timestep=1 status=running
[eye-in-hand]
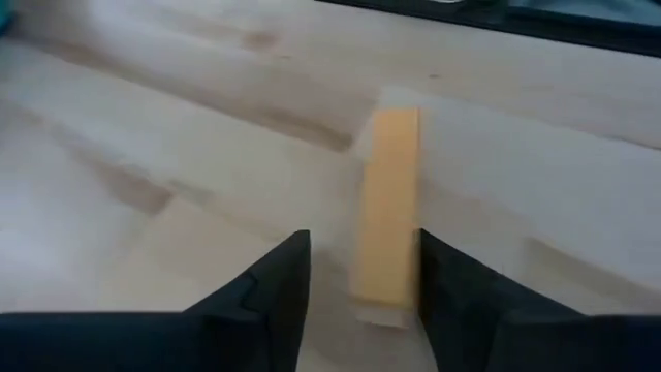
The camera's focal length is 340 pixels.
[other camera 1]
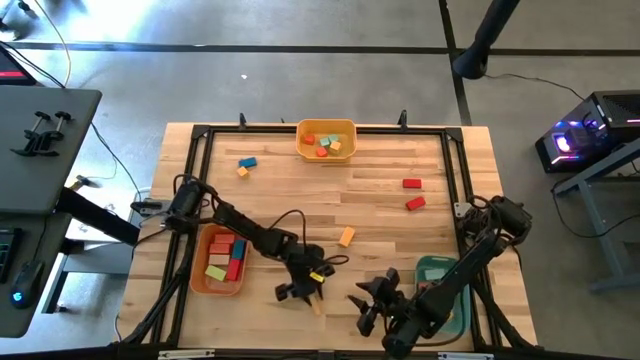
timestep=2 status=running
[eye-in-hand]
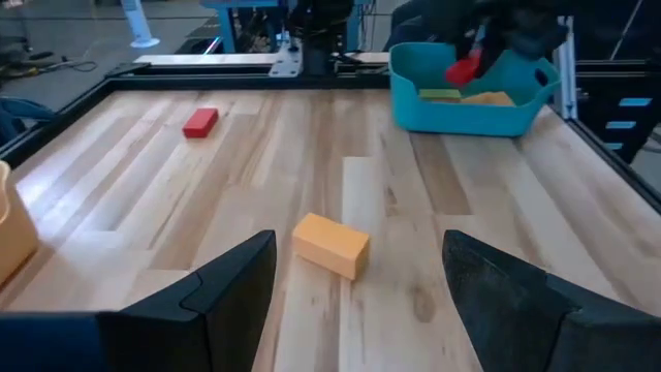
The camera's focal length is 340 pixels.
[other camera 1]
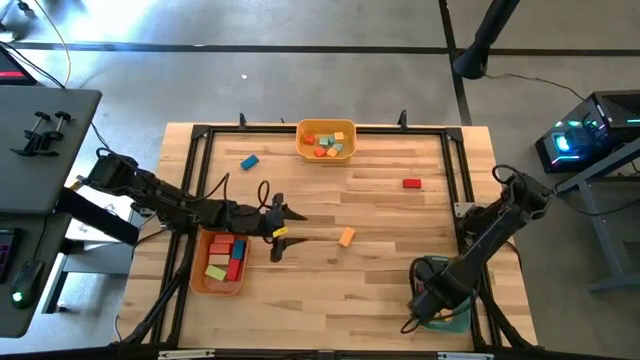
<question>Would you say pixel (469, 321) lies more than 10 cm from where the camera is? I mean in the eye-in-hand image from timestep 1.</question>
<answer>no</answer>
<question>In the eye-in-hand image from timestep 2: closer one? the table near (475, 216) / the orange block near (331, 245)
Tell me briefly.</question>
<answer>The orange block, I think.</answer>
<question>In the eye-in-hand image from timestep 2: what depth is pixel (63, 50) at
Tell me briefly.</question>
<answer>I'd estimate 332.1 cm.</answer>
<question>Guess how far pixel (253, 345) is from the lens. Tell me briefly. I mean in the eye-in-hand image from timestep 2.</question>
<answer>8.6 cm from the camera.</answer>
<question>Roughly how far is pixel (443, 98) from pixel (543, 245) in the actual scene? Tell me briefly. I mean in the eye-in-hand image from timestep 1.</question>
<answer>They're about 6.9 cm apart.</answer>
